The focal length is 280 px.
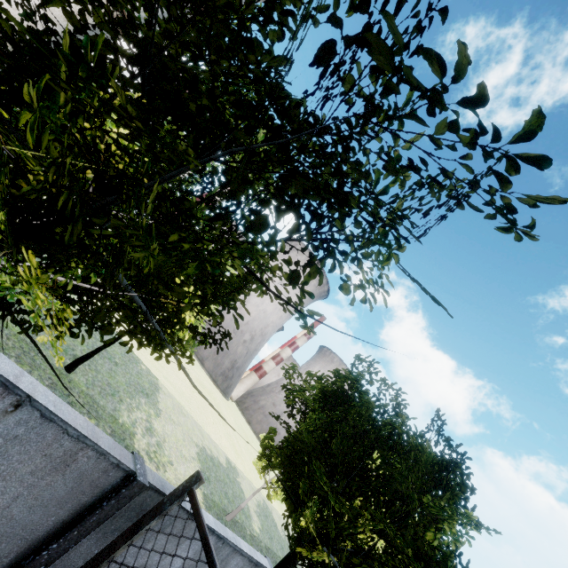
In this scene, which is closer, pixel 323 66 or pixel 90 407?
pixel 323 66

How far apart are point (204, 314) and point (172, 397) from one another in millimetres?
21771

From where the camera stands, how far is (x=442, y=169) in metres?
2.04

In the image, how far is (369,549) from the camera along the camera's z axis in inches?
368

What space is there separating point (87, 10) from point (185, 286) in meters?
3.48

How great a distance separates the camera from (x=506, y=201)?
1.80 metres

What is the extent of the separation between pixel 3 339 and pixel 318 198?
10585 millimetres

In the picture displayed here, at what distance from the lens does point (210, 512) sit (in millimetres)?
14836

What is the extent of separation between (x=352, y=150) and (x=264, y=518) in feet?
108

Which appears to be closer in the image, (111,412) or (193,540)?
(193,540)

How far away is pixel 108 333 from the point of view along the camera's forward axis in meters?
3.45

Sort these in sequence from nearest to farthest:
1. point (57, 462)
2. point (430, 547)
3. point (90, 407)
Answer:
point (57, 462) < point (90, 407) < point (430, 547)

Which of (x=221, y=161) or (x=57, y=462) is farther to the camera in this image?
(x=221, y=161)

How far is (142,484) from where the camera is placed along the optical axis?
6.55 ft

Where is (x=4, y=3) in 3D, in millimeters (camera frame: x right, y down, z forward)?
(-28317, -28407, 28812)

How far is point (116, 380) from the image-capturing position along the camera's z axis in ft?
46.3

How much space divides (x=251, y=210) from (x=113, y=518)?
2.80m

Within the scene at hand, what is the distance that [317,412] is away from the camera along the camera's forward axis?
37.2 ft

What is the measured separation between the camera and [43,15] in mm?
3471

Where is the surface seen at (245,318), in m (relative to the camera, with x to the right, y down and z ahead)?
(-10.48, 9.27, 77.06)

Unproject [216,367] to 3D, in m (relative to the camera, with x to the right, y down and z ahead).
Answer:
(-16.75, 20.69, 70.06)

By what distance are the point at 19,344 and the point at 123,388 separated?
258 inches

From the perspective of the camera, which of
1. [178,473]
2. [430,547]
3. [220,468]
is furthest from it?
[220,468]
